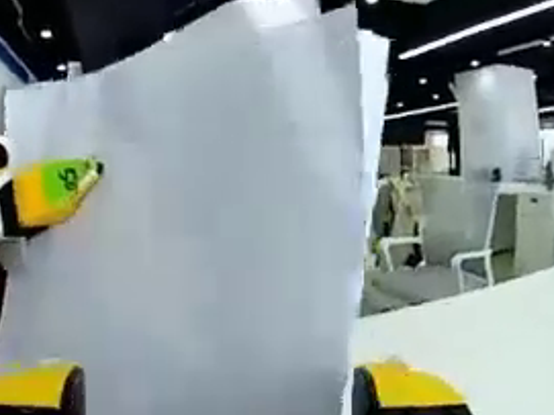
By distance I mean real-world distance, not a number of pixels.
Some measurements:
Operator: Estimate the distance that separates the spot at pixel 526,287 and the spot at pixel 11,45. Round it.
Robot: 524 cm
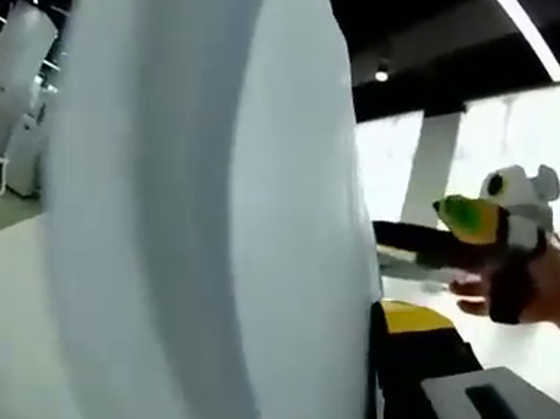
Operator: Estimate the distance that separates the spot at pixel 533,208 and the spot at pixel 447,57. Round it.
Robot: 301 cm
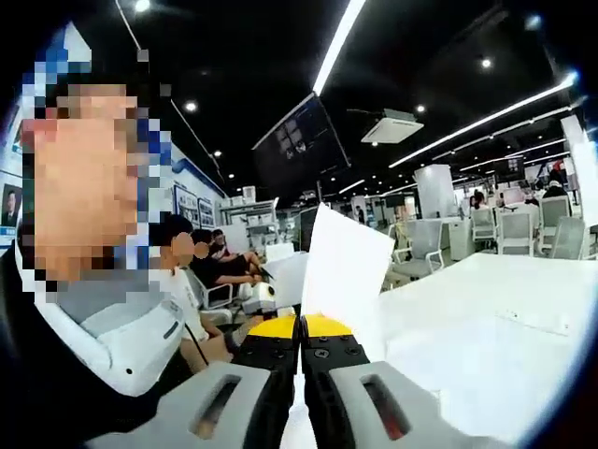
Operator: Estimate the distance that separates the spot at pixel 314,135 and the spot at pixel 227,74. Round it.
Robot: 201 cm
